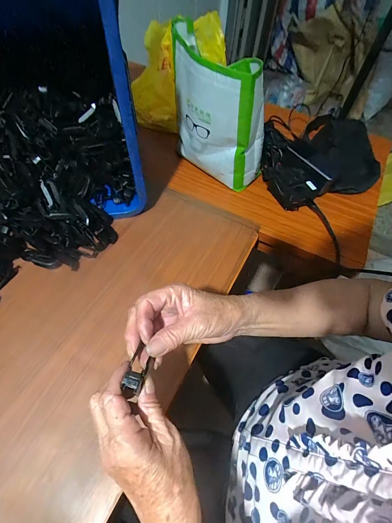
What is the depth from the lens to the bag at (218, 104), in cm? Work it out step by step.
Opposite edges: (178, 16), (239, 191)
Physical span across the line of sight ≈ 36.4 cm
Apparent span = √((239 − 178)² + (191 − 16)²) = 185 px
Focal length ≈ 270 px
Depth = focal length × physical span / apparent span = 270 × 36.4 / 185 = 53.1 cm
